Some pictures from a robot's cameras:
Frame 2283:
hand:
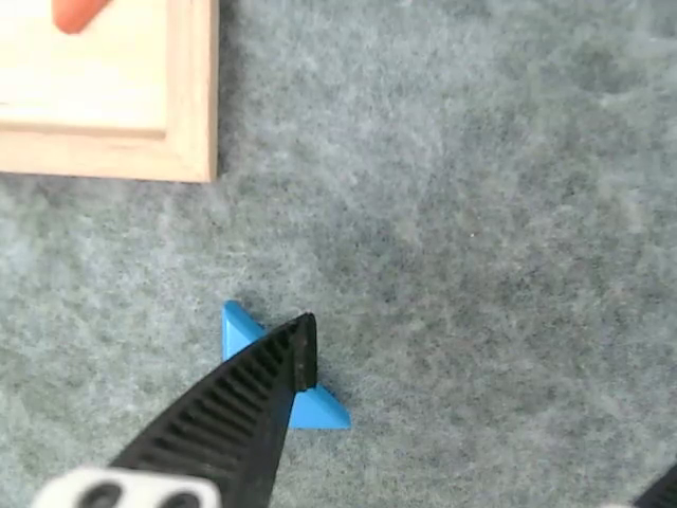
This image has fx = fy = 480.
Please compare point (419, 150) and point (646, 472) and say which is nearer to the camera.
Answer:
point (419, 150)
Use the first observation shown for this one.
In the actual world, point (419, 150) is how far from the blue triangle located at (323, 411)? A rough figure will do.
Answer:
79 mm
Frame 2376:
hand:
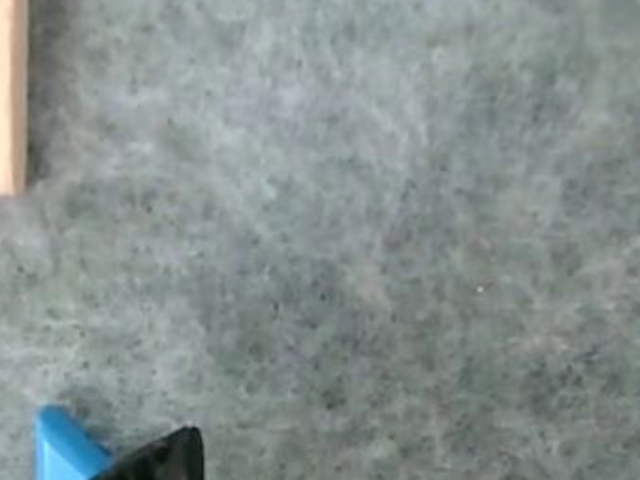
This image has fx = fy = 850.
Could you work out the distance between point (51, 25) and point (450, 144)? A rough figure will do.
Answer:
64 mm
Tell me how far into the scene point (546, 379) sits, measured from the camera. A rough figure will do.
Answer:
144 mm
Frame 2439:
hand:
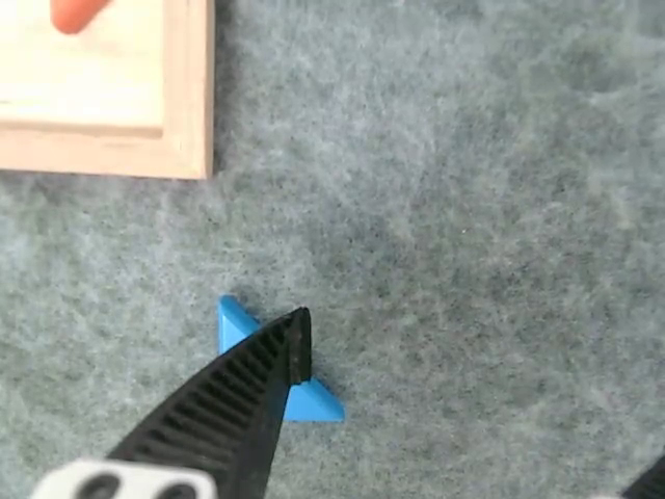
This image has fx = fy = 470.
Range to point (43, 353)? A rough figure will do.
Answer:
141 mm
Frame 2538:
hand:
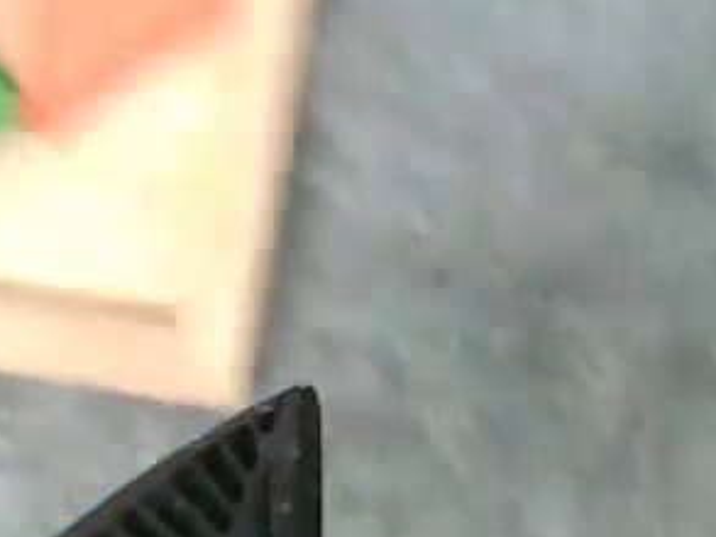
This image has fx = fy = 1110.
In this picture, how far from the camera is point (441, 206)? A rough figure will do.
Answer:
181 mm
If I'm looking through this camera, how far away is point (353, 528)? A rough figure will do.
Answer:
182 mm
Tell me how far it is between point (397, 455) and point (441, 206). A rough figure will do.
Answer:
41 mm
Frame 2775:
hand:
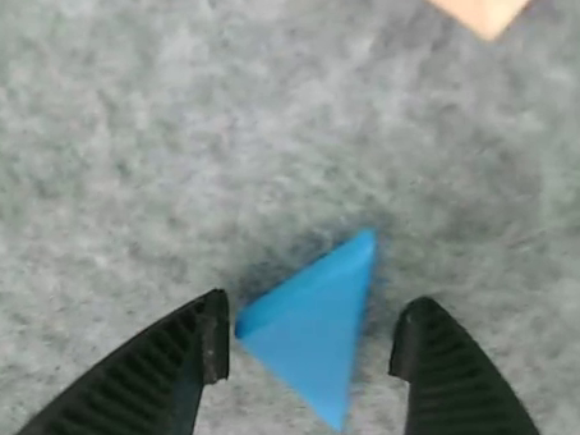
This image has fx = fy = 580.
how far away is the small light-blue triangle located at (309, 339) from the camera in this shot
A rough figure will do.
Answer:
123 mm
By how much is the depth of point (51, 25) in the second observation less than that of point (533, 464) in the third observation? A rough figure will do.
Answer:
23 mm
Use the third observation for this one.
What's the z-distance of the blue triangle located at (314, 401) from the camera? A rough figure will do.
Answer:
139 mm
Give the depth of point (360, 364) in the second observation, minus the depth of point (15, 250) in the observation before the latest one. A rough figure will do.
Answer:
-34 mm
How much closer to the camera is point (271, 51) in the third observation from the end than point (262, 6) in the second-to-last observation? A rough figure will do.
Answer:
41 mm
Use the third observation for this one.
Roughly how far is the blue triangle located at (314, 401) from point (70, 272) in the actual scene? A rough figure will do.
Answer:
80 mm
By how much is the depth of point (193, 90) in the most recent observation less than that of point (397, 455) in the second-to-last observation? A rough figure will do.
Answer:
79 mm
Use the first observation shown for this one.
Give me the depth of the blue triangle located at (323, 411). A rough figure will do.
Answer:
139 mm
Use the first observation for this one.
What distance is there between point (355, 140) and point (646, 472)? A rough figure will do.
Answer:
141 mm
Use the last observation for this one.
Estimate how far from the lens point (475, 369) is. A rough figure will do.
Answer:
104 mm
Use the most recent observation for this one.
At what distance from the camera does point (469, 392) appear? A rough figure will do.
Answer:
98 mm
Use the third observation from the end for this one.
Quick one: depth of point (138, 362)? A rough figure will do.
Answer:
143 mm
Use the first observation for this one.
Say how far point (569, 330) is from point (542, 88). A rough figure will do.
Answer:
71 mm
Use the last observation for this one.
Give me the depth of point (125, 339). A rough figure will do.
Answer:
134 mm
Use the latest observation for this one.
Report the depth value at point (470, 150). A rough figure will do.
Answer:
108 mm
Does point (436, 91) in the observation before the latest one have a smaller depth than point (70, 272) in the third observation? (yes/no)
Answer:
no
